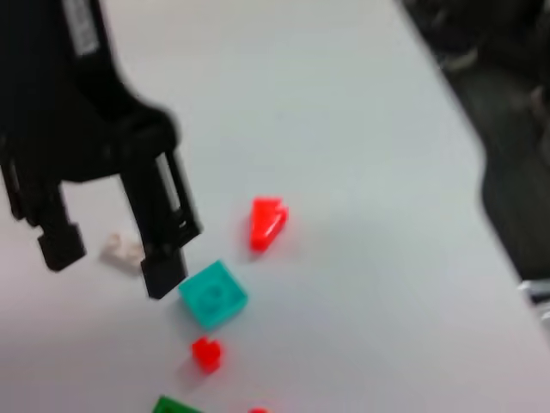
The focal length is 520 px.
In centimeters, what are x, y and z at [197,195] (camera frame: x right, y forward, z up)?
(-5.0, 36.1, 1.0)

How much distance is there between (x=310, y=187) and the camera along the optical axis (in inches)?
14.33

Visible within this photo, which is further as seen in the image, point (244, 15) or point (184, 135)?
point (244, 15)

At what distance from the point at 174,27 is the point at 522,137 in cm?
104.3

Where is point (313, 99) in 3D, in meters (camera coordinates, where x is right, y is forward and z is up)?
(0.034, 0.408, 0.086)

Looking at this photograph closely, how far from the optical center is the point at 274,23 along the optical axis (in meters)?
0.455

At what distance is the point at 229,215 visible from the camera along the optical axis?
352mm

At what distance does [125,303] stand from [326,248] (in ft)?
0.425

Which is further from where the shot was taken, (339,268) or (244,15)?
(244,15)

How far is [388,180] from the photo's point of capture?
367 mm

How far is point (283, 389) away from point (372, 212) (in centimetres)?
13.0

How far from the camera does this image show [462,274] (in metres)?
0.328

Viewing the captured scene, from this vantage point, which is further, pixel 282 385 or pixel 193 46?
pixel 193 46

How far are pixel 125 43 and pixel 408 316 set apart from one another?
314 millimetres

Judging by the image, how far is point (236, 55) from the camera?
434 mm

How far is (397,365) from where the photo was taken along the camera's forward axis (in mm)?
297

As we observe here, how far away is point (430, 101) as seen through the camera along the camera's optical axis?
406mm

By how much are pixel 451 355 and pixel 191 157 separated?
0.706 feet

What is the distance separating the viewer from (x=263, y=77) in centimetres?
42.1

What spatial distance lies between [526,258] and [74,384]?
3.250 ft

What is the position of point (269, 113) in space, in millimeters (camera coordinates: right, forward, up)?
(0, 401, 74)

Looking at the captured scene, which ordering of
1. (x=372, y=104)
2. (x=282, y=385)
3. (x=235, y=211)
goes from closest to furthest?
1. (x=282, y=385)
2. (x=235, y=211)
3. (x=372, y=104)

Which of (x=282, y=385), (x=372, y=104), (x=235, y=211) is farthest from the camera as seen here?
(x=372, y=104)
